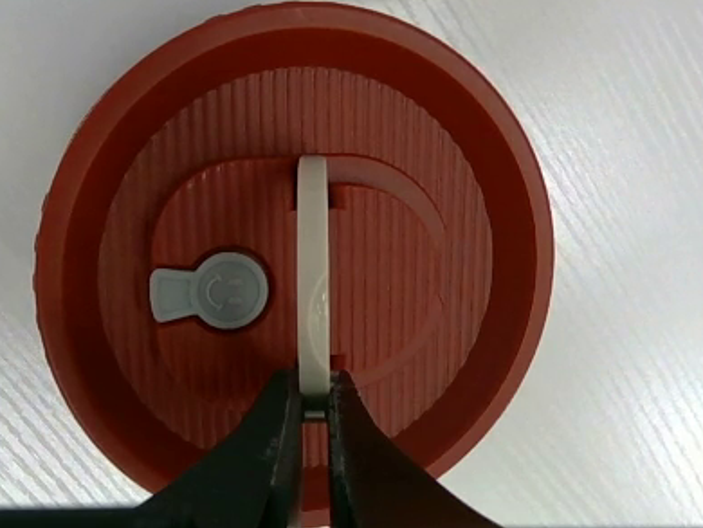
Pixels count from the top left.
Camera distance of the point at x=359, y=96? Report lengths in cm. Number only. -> 15.0
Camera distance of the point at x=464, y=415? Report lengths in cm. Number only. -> 16.0
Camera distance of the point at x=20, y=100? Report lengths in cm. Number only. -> 18.7
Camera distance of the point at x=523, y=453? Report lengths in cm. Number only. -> 24.7
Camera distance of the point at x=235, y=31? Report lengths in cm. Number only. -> 13.7
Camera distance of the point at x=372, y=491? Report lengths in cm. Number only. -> 8.2
